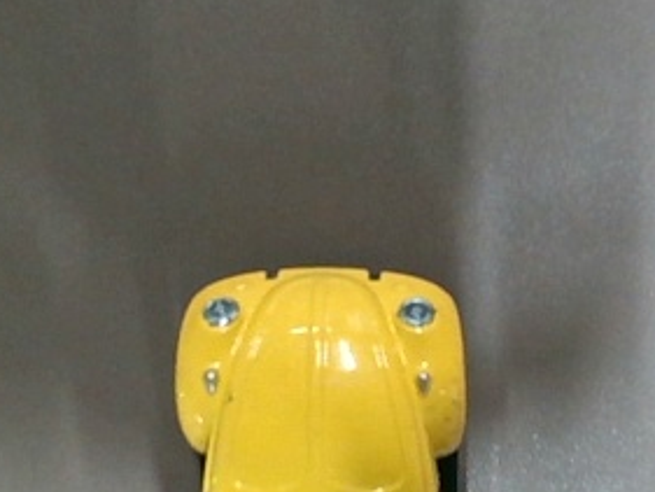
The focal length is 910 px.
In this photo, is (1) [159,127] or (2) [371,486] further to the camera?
(1) [159,127]

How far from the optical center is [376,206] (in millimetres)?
152

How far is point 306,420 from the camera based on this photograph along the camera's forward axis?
0.13m

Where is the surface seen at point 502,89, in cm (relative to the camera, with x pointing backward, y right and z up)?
(-14.3, 2.8, 2.5)

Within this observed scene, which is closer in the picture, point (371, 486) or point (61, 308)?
point (371, 486)

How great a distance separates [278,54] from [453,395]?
0.199 feet

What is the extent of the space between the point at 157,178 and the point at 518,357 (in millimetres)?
69

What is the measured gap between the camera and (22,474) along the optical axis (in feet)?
0.54

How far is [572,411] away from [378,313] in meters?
0.04

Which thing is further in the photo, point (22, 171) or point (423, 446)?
point (22, 171)

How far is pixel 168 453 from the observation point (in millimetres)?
164

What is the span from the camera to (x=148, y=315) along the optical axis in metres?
0.16

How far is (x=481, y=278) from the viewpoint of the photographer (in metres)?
0.15

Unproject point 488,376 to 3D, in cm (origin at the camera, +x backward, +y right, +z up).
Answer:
(-15.5, 2.8, -2.3)

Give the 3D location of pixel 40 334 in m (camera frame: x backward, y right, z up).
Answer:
(-0.161, -0.050, -0.015)

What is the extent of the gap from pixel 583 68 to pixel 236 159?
0.06 meters

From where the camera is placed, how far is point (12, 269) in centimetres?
15.9

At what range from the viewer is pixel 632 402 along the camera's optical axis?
0.501ft

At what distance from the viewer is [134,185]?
0.15 m

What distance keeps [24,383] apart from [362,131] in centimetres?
7.5
